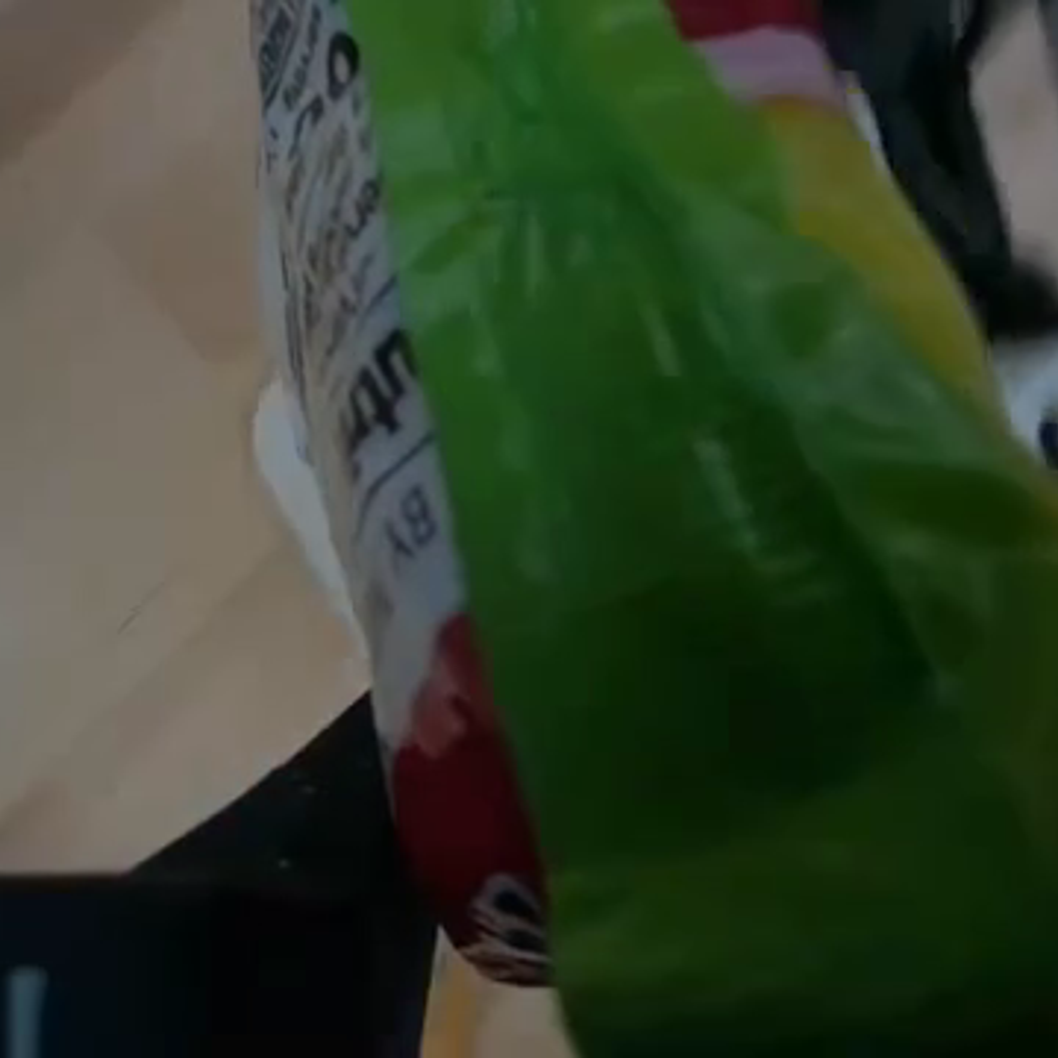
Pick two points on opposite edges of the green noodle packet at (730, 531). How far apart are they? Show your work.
Actual size ≈ 3.5 cm
Edges: (471, 590), (1039, 462)
Size in pixels = √((1039 - 471)² + (590 - 462)²) = 582 px
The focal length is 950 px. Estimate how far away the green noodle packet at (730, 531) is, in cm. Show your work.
Distance from the camera = focal length · actual size / size in pixels = 950 · 3.5 / 582 = 5.7 cm
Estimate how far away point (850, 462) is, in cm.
5.3
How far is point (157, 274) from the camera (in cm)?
23.6
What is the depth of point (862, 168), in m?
0.066
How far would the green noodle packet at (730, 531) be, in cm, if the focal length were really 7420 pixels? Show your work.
Distance from the camera = focal length · actual size / size in pixels = 7420 · 3.5 / 582 = 44.6 cm
